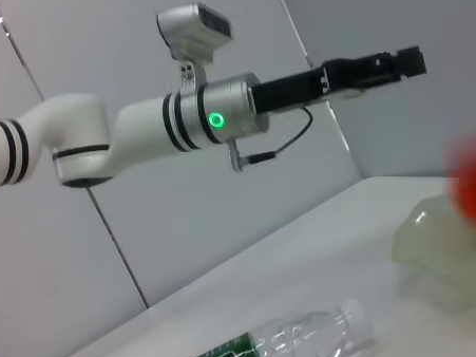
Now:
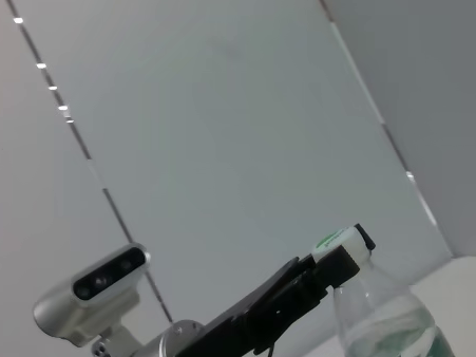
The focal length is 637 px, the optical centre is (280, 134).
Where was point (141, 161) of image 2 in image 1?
[81, 80]
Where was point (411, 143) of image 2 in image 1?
hidden
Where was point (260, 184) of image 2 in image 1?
hidden
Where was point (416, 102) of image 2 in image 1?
[338, 39]
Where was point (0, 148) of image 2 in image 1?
out of view
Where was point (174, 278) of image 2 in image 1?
[111, 190]
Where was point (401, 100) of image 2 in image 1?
[325, 36]
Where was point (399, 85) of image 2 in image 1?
[324, 21]
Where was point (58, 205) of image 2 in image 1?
out of view
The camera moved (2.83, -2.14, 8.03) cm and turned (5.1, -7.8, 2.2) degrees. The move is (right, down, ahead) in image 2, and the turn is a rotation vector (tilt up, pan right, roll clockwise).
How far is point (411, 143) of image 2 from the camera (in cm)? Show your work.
In image 1: hidden, so can't triangulate
Estimated depth ≈ 92.5 cm
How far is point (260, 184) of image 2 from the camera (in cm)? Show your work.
In image 1: hidden, so can't triangulate
Estimated depth ≈ 89.6 cm
